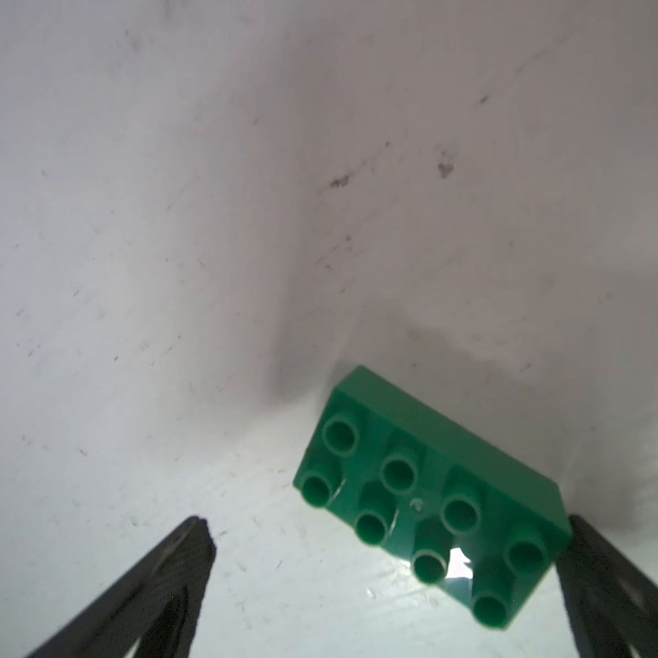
Q: Range to the green oblong brick at x=429, y=508? [meters] A rough figure will do. Return JSON.
A: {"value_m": 0.09}
Q: What side-to-side motion aligns the claw with the green oblong brick at x=429, y=508? [meters] A rough figure will do. Return JSON. Positive means left.
A: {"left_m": -0.01}
